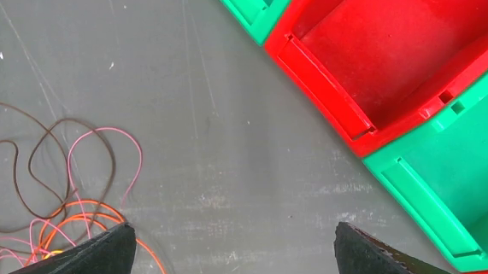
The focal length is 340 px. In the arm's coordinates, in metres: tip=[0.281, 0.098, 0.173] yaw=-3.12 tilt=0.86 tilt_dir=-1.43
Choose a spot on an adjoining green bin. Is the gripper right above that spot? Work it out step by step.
Adjoining green bin: pixel (450, 170)
Going straight down, the gripper lands at: (258, 201)
Error right in the image: about 0.166 m
Error up in the image: about 0.030 m
Image right, in the arm's axes = (cos(yaw), sin(yaw)) = (cos(-3.12), sin(-3.12)) = (-1.000, -0.022)
Image up, in the arm's axes = (-sin(yaw), cos(yaw)) = (0.022, -1.000)
Move = error right * image right + error up * image up = 0.166 * (-1.000, -0.022) + 0.030 * (0.022, -1.000) = (-0.165, -0.034) m
Target = tip + move = (0.281, 0.098) + (-0.165, -0.034) = (0.116, 0.064) m
Length of the move = sqrt((-0.165)^2 + (-0.034)^2) = 0.168 m
Lined up (within 0.02 m)? 0.168 >= 0.02, so no
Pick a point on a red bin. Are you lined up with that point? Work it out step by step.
Red bin: pixel (382, 49)
Going straight down, the gripper lands at: (258, 201)
Error right in the image: about 0.105 m
Error up in the image: about 0.134 m
Image right, in the arm's axes = (cos(yaw), sin(yaw)) = (cos(-3.12), sin(-3.12)) = (-1.000, -0.022)
Image up, in the arm's axes = (-sin(yaw), cos(yaw)) = (0.022, -1.000)
Move = error right * image right + error up * image up = 0.105 * (-1.000, -0.022) + 0.134 * (0.022, -1.000) = (-0.102, -0.136) m
Target = tip + move = (0.281, 0.098) + (-0.102, -0.136) = (0.179, -0.038) m
Length of the move = sqrt((-0.102)^2 + (-0.136)^2) = 0.170 m
Lined up (within 0.02 m)? 0.170 >= 0.02, so no
